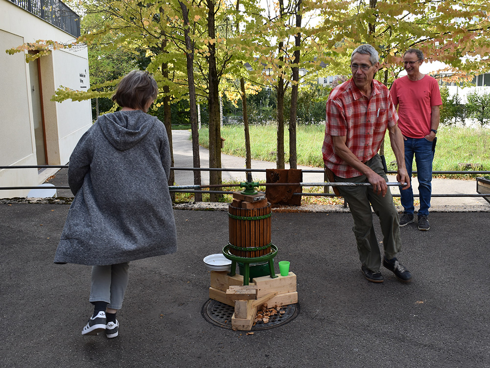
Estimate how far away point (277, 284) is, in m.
4.160
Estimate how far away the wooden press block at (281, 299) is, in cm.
416.8
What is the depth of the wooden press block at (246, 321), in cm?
376.4
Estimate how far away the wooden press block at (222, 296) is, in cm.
424.0
